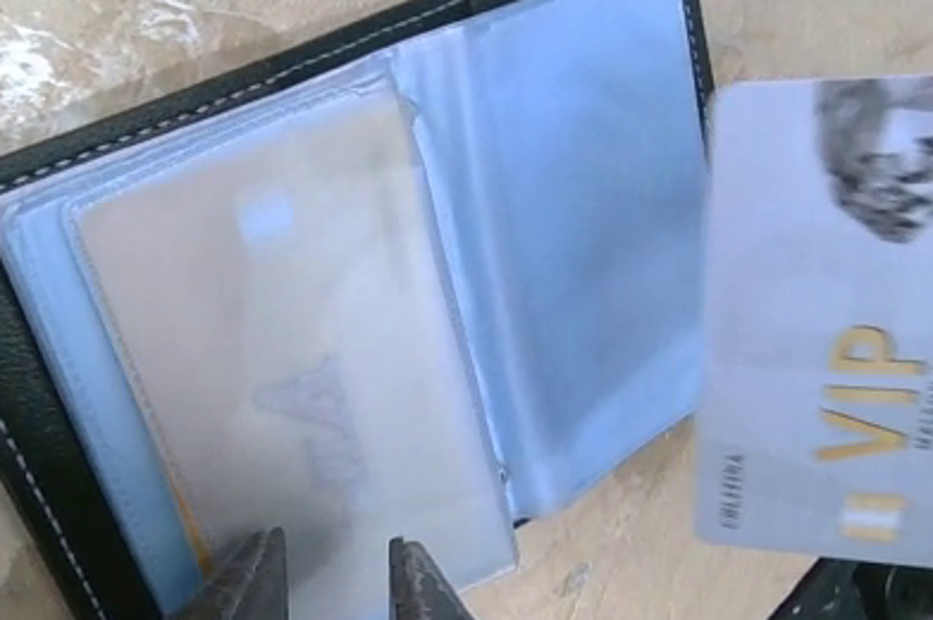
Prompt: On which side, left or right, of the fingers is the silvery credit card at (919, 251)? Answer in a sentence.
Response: From the hand's current position, the silvery credit card at (919, 251) is to the right.

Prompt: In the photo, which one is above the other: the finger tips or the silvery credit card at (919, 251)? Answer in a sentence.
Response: In the photo, the silvery credit card at (919, 251) is above the finger tips.

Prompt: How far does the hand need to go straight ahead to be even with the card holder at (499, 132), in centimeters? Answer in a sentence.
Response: Measured along the approach axis, the fingertips are short of the card holder at (499, 132) by 6.1 centimeters.

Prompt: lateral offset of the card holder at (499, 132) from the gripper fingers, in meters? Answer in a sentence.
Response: The side-to-side move that centers the gripper on the card holder at (499, 132) is 0.028 meters to the right.

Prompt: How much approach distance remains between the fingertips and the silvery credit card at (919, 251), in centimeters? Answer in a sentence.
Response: Moving straight along its axis, the tool tip reaches the level of the silvery credit card at (919, 251) after 1.1 centimeters.

